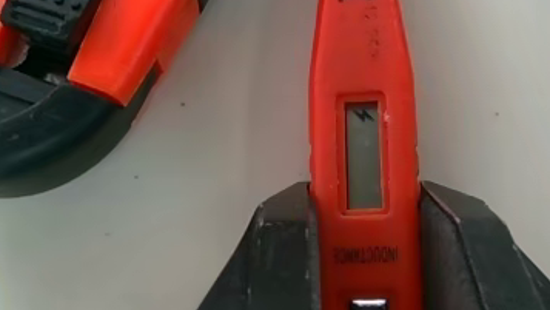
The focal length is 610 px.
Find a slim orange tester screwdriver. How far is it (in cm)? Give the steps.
Location: (358, 110)
Opposite edges: (311, 135), (415, 131)
Apparent size = √((415 - 311)² + (135 - 131)²) = 104 px
True size ≈ 1.6 cm
Distance from the camera = focal length · true size / apparent size = 610 · 1.6 / 104 = 9.4 cm
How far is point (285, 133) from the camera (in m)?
0.101
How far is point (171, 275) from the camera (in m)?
0.099
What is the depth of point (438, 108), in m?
0.101
